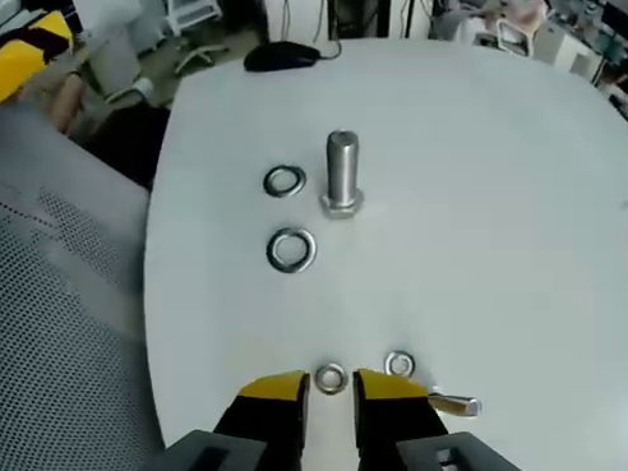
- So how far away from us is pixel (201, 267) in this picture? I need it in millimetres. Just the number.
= 190
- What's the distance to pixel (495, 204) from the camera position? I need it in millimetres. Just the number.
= 198
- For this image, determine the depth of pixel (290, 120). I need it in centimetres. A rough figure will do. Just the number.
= 27
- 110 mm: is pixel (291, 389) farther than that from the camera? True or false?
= false
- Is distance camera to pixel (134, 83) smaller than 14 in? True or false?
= false
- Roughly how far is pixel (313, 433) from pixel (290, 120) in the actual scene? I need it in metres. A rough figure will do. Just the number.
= 0.28
